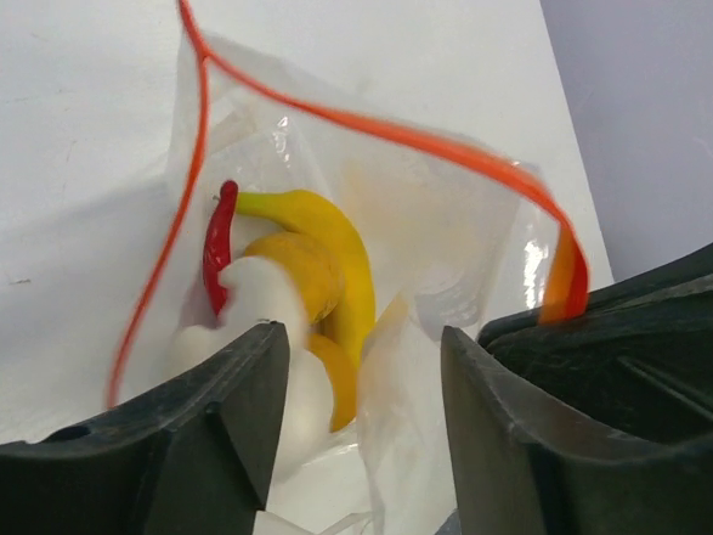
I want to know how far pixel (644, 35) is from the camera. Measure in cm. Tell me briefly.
Depth: 58.1 centimetres.
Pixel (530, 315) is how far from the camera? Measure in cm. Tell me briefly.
It's about 14.4 centimetres away.
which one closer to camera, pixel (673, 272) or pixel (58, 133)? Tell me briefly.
The nearer one is pixel (673, 272).
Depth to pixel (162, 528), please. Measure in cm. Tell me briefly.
6.8 centimetres.
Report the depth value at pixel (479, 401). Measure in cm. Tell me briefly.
About 8.9 centimetres from the camera.
